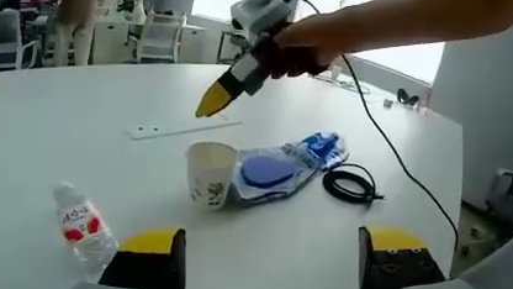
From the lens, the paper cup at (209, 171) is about 12.2 in away.
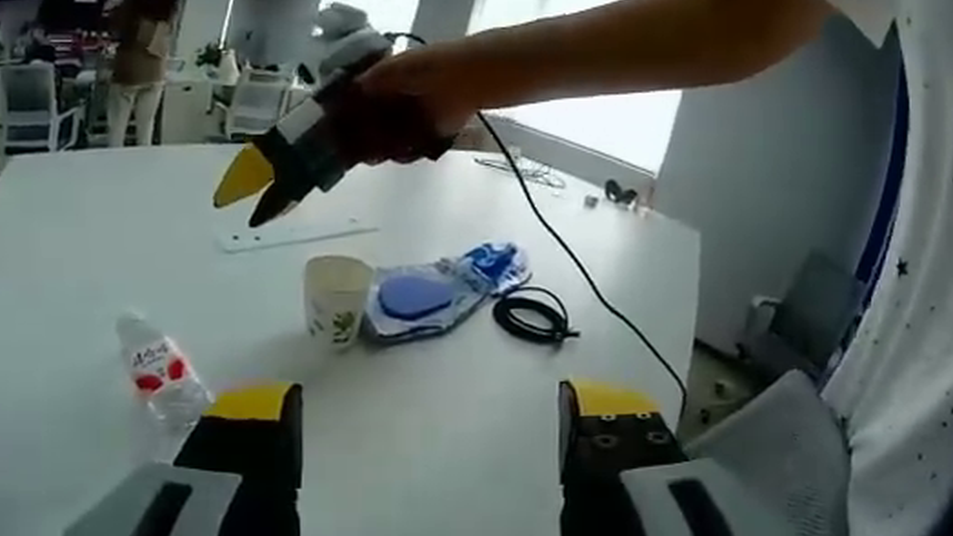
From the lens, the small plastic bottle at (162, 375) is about 7.9 in away.
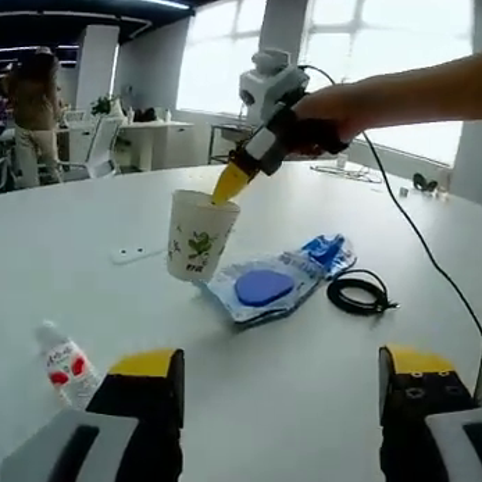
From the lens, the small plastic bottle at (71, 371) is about 7.5 in away.
